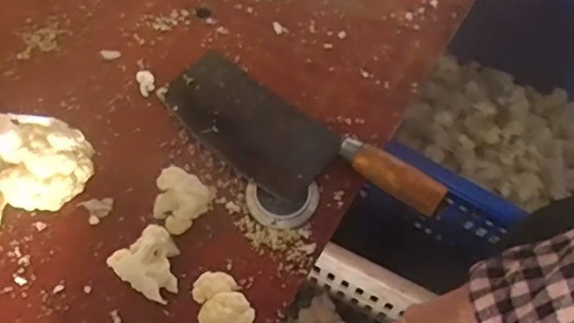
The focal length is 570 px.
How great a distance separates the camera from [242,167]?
509 mm

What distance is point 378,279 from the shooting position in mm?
537

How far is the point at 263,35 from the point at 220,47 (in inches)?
1.82

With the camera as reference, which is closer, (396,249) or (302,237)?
(302,237)

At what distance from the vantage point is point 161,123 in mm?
534

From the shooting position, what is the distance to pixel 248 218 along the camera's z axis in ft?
1.621

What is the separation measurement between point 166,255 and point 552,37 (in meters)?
0.677

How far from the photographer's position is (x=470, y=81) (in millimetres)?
902

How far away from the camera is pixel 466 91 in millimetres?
895

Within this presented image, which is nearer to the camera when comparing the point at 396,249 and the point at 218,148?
the point at 218,148

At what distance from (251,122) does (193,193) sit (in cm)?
9.3

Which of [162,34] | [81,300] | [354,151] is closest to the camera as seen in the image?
[81,300]

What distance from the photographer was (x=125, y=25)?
589mm

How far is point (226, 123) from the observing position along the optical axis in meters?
0.532

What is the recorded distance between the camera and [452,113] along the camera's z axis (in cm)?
85.6

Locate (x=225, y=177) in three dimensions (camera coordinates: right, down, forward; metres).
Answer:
(-0.056, 0.014, 0.510)

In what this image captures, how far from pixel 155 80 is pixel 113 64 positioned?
4.7cm

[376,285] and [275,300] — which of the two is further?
[376,285]

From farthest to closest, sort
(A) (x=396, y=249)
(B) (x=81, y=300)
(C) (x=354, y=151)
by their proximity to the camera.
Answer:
(A) (x=396, y=249) > (C) (x=354, y=151) > (B) (x=81, y=300)

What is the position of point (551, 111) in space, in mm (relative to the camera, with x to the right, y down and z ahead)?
(393, -74, 846)

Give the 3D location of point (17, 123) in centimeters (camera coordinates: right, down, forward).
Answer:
(-20.9, -2.9, 44.1)

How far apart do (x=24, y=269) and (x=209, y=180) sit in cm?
16.9

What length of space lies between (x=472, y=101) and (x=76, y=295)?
646 mm
